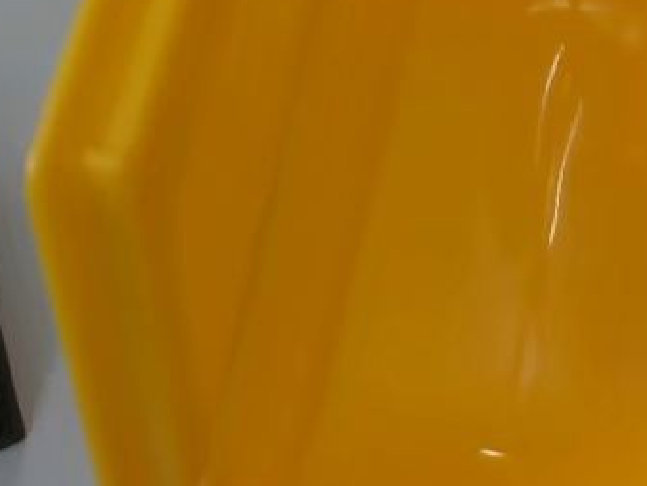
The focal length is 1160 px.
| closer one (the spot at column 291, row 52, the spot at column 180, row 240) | spot at column 180, row 240 |
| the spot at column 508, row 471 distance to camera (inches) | 9.0 |
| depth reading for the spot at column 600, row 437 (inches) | 9.0 |
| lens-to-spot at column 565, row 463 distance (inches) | 8.9 |
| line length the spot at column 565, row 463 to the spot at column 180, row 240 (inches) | 4.1 |
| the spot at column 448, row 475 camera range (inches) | 9.0 |
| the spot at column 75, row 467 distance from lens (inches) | 9.7 |
